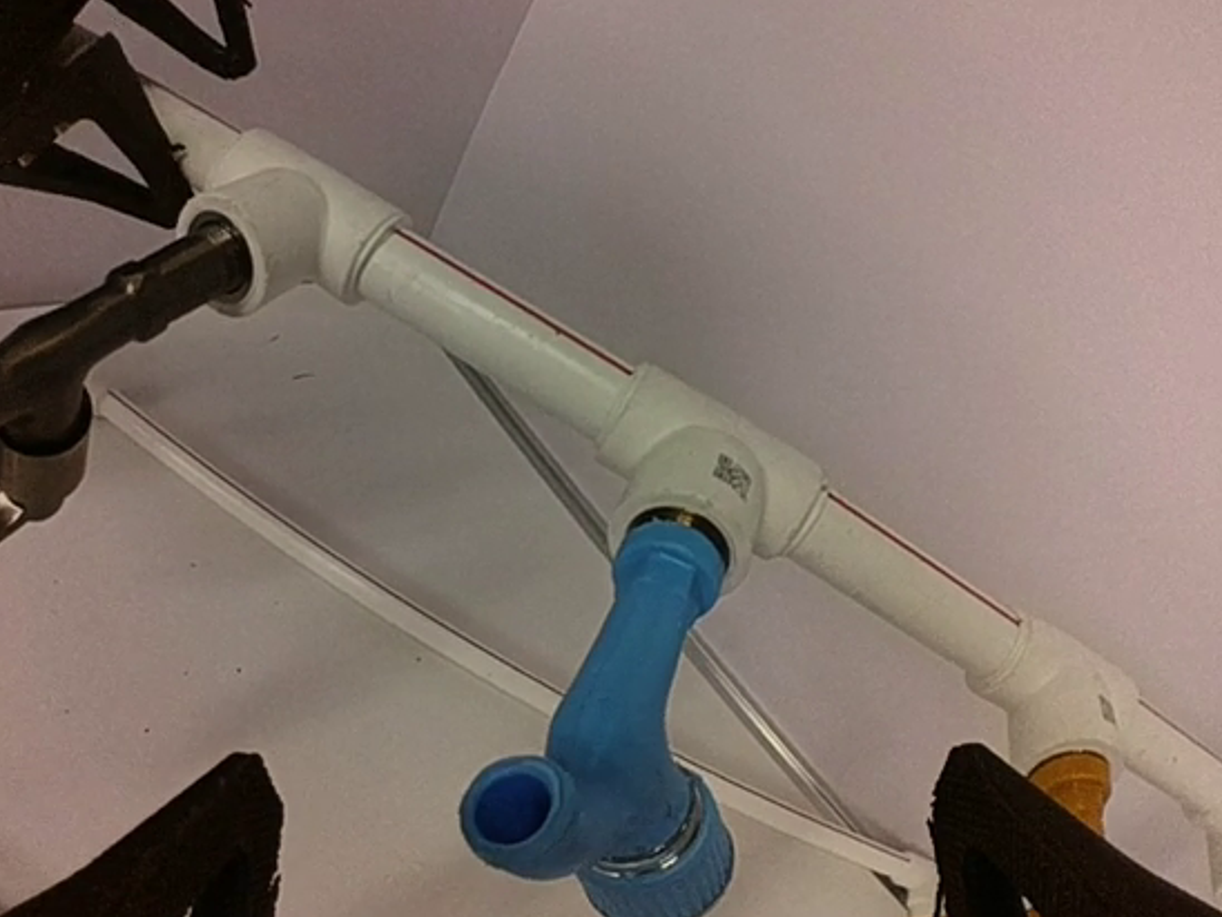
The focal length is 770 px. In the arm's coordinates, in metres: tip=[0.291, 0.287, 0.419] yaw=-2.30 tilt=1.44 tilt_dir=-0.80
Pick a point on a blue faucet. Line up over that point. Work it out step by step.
Blue faucet: pixel (603, 811)
Spot straight below the gripper: (528, 874)
Error right in the picture ≈ 0.014 m
Error up in the picture ≈ 0.016 m
Picture right, in the arm's axes = (cos(yaw), sin(yaw)) = (cos(-2.30), sin(-2.30)) = (-0.666, -0.746)
Picture up, in the arm's axes = (-sin(yaw), cos(yaw)) = (0.746, -0.666)
Move = error right × picture right + error up × picture up = 0.014 × (-0.666, -0.746) + 0.016 × (0.746, -0.666) = (0.003, -0.021) m
Target = tip + move = (0.291, 0.287) + (0.003, -0.021) = (0.294, 0.266) m
Length of the move = √(0.003² + (-0.021)²) = 0.021 m
Lined up to begin with (within 0.02 m)? 0.021 ≥ 0.02, so no
